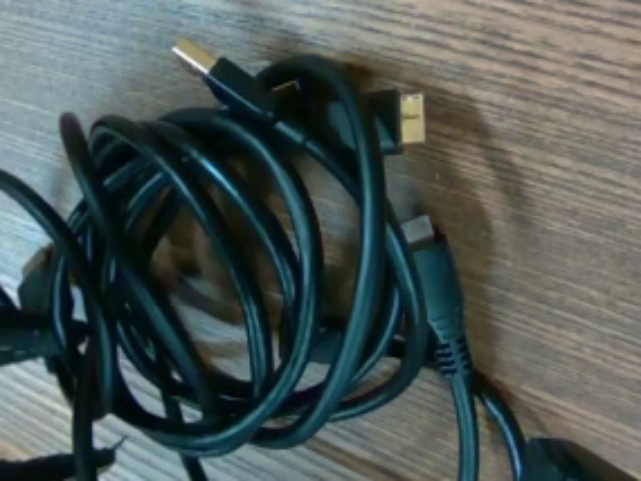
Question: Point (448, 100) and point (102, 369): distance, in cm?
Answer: 12.0 cm

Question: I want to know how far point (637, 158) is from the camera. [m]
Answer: 0.177 m

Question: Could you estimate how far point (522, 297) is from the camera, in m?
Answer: 0.201 m

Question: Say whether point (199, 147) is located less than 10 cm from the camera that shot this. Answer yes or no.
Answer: no

